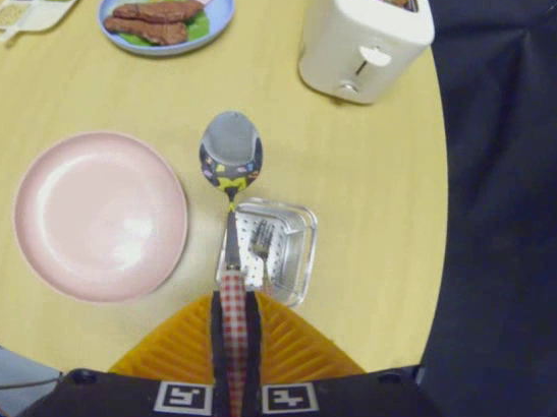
Tell me: the spot at pixel (158, 380) or the spot at pixel (469, 106), which is nearer the camera?
Answer: The spot at pixel (158, 380)
Report the depth value at the spot at pixel (147, 127). I need it in cm.
Answer: 36.0 centimetres
The spot at pixel (147, 127) and the spot at pixel (338, 0): distance in cm?
Answer: 27.7 centimetres
What is the Euclidean distance between the spot at pixel (152, 172) and the spot at pixel (19, 96) in cm?
Answer: 24.4 centimetres
Who is nearer to the camera, the spot at pixel (95, 86) or the spot at pixel (338, 0)?
Answer: The spot at pixel (338, 0)
Estimate depth: the spot at pixel (19, 96). I need it in cm.
Answer: 31.7 centimetres
Depth to the spot at pixel (152, 172), please. I need it in cm.
Answer: 34.2 centimetres
